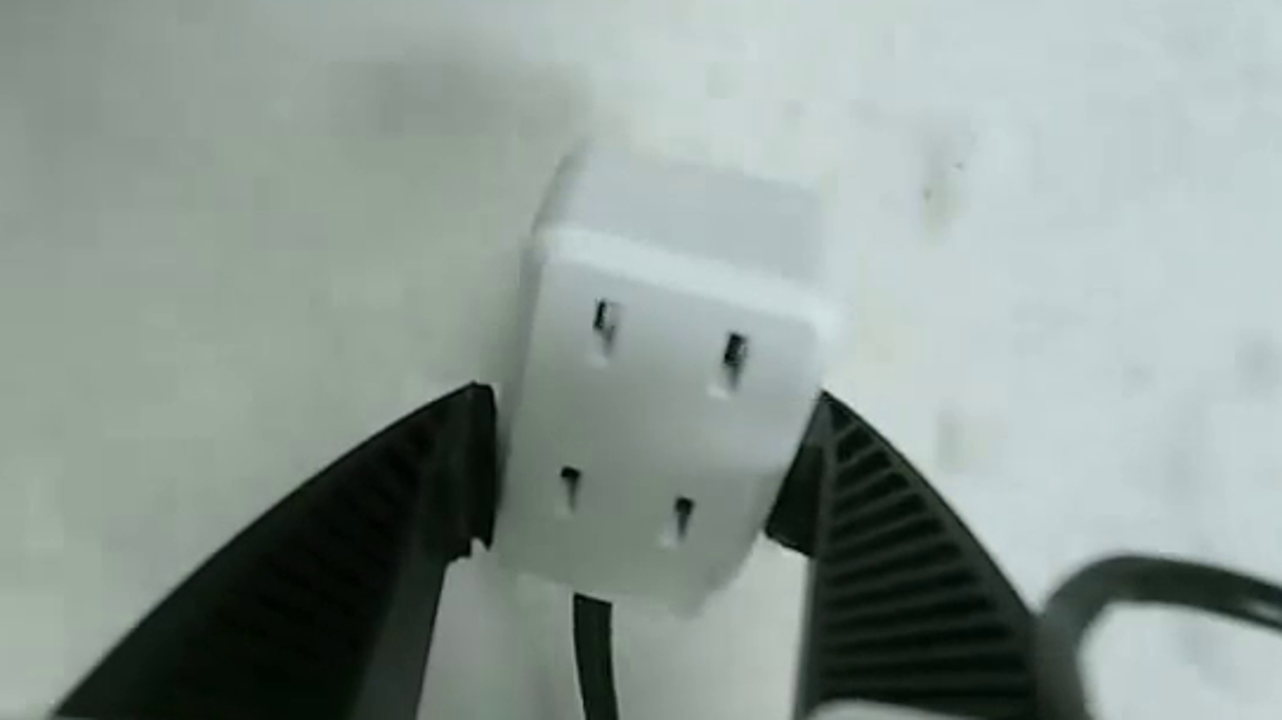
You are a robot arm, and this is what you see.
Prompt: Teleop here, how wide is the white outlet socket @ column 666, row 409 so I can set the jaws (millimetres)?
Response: 33 mm.

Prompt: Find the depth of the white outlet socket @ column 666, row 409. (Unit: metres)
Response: 0.118 m.

